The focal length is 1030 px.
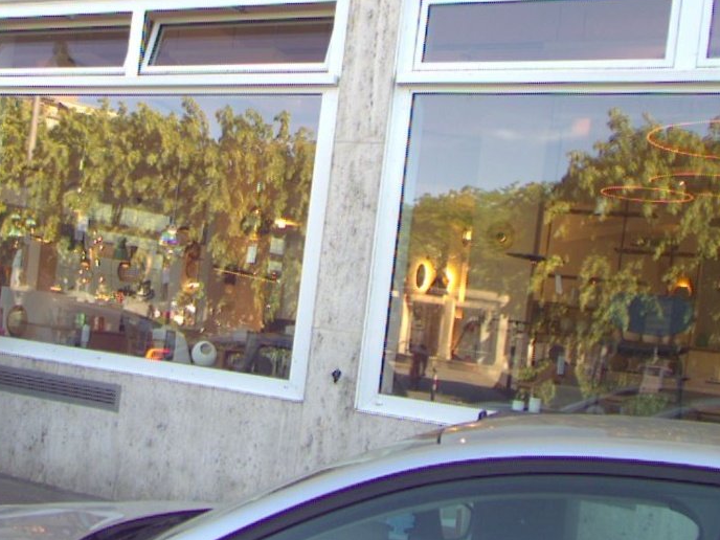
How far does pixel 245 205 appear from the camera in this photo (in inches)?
493

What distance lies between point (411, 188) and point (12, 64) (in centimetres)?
376

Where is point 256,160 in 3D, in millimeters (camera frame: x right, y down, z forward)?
(-1285, -1287, 12708)

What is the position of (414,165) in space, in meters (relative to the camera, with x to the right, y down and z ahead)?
(0.33, -0.64, 6.92)

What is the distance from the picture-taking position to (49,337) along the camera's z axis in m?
8.43

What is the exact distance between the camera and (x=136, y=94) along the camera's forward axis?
732cm

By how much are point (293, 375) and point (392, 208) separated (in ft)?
4.86

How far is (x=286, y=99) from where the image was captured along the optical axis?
697 cm

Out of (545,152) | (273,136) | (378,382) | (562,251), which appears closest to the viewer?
(378,382)

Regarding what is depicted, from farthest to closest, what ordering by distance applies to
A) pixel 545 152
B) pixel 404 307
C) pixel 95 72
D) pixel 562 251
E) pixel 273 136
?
pixel 562 251 → pixel 273 136 → pixel 545 152 → pixel 95 72 → pixel 404 307

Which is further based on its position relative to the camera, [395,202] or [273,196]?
[273,196]

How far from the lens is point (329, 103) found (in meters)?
6.76

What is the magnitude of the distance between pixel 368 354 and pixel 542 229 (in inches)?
229

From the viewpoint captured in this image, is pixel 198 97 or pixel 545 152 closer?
pixel 198 97

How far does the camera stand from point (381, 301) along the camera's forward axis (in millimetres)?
6534

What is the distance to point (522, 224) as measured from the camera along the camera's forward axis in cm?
1176

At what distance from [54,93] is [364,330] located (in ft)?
9.89

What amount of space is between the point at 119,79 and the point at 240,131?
4890mm

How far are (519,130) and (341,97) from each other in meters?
5.54

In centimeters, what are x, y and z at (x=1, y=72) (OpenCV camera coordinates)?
(-280, -150, 781)

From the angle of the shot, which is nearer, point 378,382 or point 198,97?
point 378,382

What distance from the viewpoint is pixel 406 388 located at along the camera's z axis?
7427mm

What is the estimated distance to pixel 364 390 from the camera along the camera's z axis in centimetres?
652
